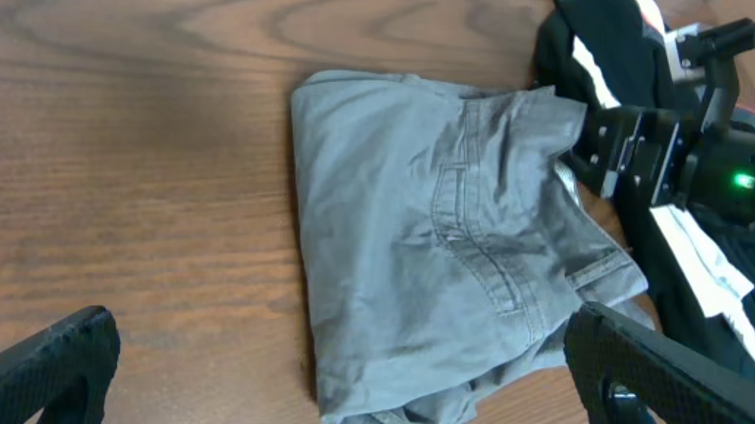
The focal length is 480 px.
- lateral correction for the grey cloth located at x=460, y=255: right
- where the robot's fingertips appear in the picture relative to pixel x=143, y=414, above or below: above
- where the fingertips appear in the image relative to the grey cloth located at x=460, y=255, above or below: below
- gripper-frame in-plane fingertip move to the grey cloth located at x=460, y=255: right: 9 cm and down: 15 cm
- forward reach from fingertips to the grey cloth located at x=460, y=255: 22 cm
